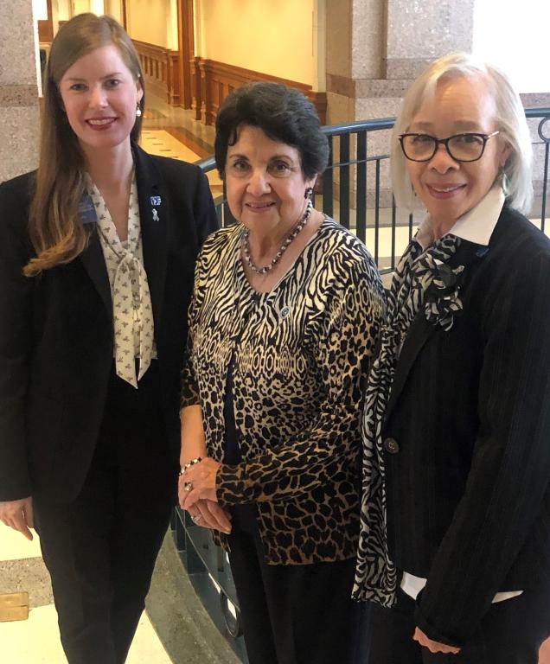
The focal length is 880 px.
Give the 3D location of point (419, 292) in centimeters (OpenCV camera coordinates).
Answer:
(26, -7, 159)

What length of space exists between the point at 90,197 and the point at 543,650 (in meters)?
1.78

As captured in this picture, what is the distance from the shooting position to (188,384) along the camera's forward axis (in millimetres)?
2139

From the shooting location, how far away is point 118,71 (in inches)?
81.7

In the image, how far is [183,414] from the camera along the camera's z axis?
6.93ft

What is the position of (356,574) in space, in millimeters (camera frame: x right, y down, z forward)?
(166, 491, 1784)

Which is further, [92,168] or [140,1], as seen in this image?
[140,1]

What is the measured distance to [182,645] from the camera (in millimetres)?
3205

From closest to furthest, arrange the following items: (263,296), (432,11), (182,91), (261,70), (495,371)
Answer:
(495,371)
(263,296)
(432,11)
(261,70)
(182,91)

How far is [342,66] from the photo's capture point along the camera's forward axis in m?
8.45

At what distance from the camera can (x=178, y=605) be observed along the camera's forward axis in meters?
3.43

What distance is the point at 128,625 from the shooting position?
2572 mm

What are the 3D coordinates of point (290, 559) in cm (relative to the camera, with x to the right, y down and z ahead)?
(3, 49, 190)

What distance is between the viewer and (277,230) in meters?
1.91

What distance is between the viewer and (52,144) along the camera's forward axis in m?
2.12

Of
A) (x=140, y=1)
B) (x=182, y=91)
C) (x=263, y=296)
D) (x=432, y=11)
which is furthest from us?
(x=140, y=1)

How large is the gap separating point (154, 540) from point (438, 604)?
3.74ft

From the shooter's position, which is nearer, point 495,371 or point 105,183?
point 495,371

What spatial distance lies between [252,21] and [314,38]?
3.84 meters

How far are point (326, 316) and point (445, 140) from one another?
0.43m

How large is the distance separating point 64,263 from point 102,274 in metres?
0.10

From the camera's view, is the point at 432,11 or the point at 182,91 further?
the point at 182,91

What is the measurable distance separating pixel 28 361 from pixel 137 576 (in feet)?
2.41
